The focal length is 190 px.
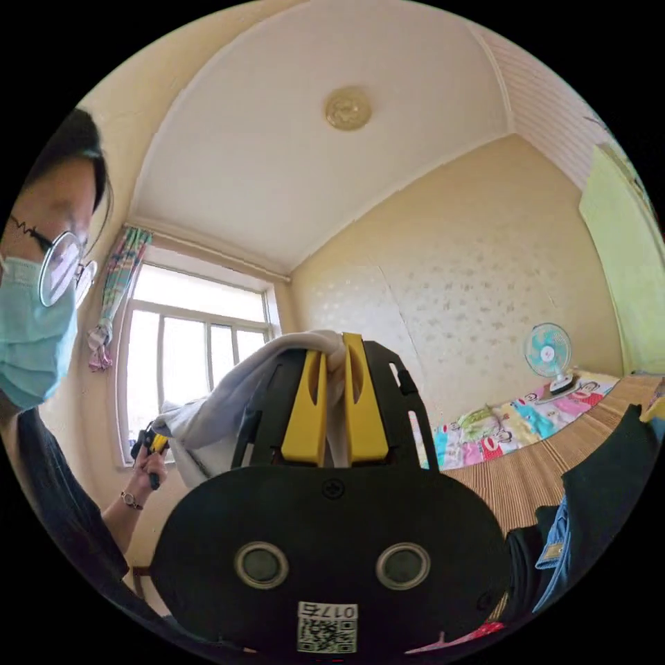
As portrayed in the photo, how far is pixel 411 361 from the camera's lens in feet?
6.471

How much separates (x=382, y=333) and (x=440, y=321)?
0.659 metres

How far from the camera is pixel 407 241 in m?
2.027

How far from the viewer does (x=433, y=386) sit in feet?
5.924

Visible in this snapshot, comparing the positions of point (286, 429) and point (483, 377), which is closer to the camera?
point (286, 429)

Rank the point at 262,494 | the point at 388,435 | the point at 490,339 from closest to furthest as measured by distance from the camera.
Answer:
the point at 262,494 < the point at 388,435 < the point at 490,339

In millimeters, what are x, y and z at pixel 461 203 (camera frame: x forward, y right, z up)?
(1594, 1467, 1535)

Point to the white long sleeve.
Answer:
[228, 409]

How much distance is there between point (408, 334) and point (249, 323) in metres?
2.173

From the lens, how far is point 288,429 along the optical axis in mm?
66

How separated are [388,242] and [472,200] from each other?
1168mm

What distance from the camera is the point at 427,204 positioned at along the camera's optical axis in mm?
1854

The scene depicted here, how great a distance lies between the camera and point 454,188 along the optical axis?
161.9 centimetres

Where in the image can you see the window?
(187, 346)

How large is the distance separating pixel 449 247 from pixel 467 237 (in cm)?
22.9

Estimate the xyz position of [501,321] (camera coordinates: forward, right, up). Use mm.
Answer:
(1441, 1615, 163)

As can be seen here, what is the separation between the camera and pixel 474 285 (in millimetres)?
1601

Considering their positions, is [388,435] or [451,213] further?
[451,213]

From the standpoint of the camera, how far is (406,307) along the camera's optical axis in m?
2.042
